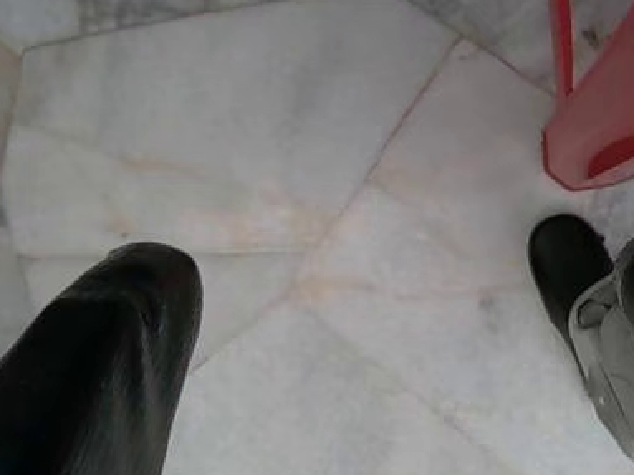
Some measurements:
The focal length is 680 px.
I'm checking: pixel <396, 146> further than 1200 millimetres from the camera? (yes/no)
no
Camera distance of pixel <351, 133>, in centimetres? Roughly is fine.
66 centimetres
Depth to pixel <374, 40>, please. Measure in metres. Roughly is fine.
0.65 metres
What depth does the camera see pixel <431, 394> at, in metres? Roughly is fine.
0.66 metres
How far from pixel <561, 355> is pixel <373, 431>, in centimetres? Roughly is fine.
20 centimetres
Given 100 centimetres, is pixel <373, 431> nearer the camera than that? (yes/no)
yes
